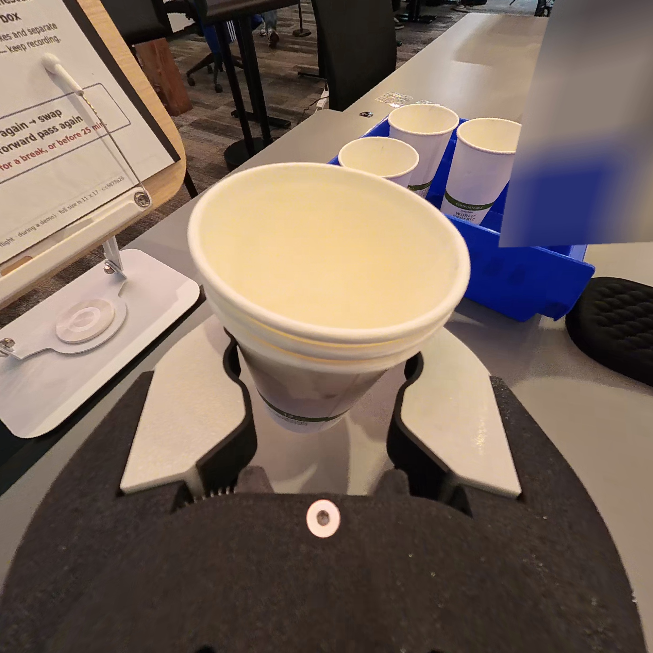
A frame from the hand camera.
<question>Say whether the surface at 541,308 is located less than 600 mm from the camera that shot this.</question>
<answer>yes</answer>
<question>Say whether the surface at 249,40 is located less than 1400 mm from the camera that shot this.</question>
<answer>yes</answer>
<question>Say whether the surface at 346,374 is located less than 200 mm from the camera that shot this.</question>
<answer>yes</answer>
